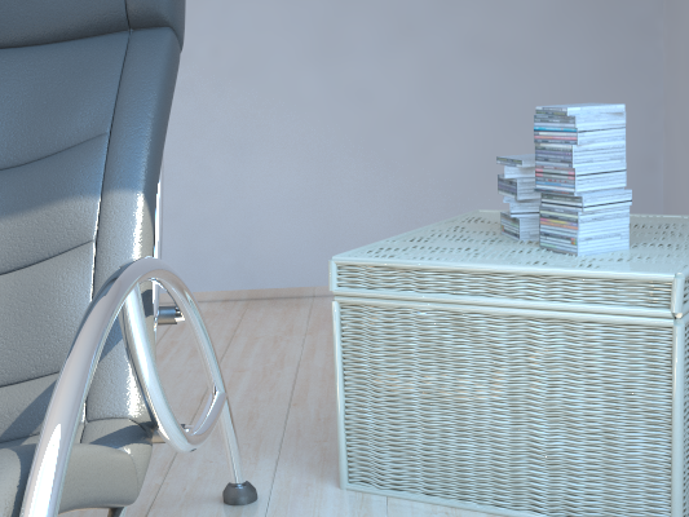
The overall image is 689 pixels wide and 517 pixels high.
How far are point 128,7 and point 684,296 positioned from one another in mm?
1123

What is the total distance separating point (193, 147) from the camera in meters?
4.45

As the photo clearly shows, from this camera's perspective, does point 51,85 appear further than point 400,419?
No

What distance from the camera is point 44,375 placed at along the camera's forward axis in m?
1.71

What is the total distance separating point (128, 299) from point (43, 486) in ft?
1.38

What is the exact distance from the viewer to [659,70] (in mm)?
4370

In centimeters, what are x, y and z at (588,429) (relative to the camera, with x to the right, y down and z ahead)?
(46, 32, 215)

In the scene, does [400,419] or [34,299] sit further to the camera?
[400,419]

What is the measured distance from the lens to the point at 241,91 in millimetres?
4413

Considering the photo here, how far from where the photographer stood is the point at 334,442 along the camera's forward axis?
2778 mm

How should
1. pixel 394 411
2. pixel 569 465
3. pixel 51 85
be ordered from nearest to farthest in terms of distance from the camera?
1. pixel 51 85
2. pixel 569 465
3. pixel 394 411

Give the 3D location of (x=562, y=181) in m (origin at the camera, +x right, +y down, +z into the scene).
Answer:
(0.43, -0.15, 2.27)

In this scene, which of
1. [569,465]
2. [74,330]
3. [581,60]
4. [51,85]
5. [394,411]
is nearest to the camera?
[74,330]

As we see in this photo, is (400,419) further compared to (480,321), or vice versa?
(400,419)

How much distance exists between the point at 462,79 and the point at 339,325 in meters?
2.20

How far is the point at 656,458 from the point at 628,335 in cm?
23

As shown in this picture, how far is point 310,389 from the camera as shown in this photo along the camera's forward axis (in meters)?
3.24

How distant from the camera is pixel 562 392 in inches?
85.3

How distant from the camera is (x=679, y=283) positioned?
2008 mm

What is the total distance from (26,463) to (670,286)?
4.23 feet

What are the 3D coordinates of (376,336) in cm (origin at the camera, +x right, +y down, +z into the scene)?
(7, 16, 236)

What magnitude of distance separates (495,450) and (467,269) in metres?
0.37

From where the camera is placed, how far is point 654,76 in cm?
437
